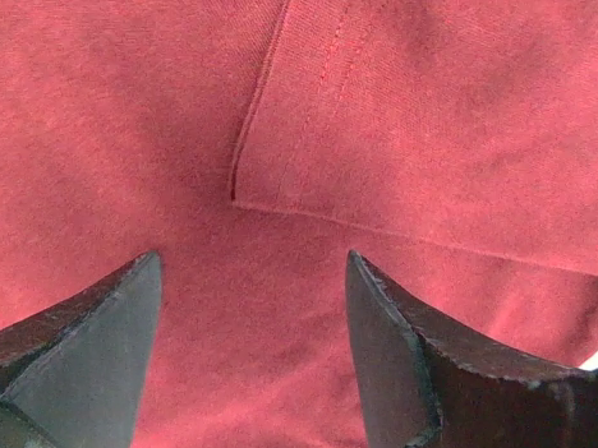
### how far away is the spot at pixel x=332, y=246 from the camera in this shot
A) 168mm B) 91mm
A) 168mm

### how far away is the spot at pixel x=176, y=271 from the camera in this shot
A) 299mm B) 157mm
B) 157mm

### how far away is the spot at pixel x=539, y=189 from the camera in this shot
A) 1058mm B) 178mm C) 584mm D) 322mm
B) 178mm

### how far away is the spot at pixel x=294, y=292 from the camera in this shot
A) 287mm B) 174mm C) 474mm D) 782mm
B) 174mm

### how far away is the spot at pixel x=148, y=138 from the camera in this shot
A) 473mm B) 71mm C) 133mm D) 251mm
C) 133mm

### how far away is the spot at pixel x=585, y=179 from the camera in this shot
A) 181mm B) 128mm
A) 181mm

